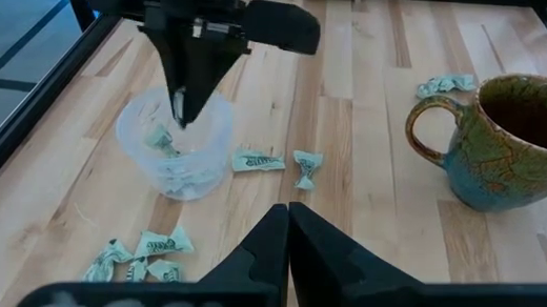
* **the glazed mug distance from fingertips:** 25 centimeters
